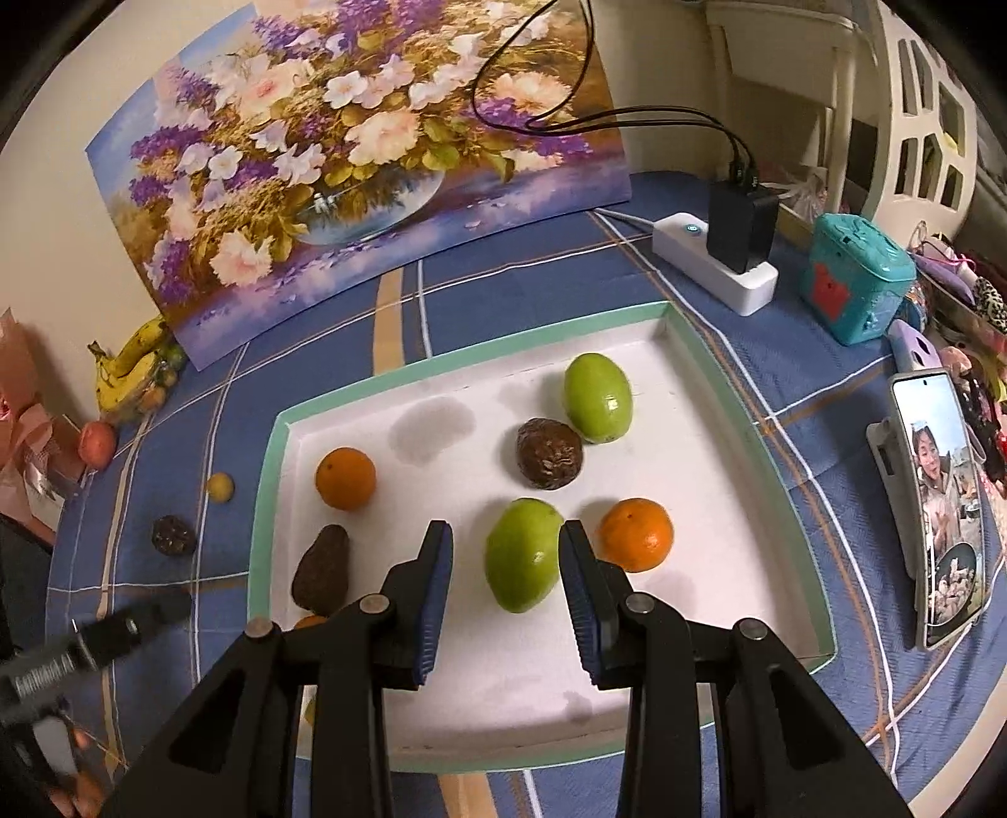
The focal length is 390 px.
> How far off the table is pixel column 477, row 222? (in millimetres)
18 mm.
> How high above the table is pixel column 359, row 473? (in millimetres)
24 mm.
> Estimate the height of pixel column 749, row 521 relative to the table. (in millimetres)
0 mm.
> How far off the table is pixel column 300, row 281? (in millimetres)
32 mm.
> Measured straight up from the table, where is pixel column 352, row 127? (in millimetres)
160 mm.
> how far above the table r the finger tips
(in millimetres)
66 mm.
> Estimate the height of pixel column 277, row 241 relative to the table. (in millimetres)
84 mm.
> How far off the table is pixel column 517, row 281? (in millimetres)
0 mm.
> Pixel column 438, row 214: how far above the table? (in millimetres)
39 mm.
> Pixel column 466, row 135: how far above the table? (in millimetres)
110 mm.
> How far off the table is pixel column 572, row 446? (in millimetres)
26 mm.
